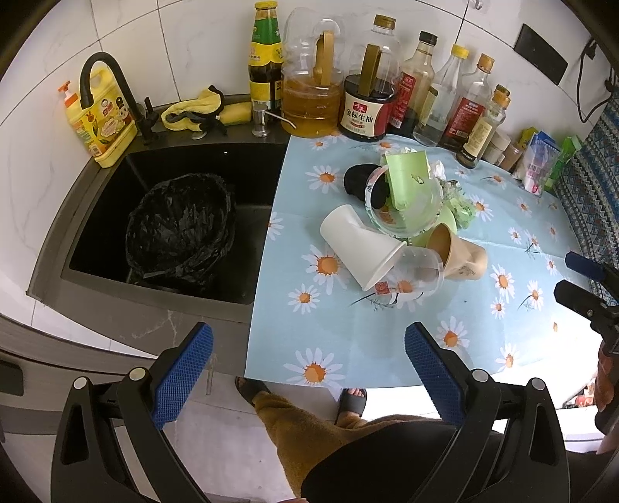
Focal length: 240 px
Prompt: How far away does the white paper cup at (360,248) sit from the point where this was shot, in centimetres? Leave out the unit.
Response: 25.7

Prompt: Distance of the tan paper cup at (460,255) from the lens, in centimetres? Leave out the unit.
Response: 25.2

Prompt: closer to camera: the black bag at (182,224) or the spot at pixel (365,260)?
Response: spot at pixel (365,260)

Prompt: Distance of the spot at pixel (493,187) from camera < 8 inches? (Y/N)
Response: N.

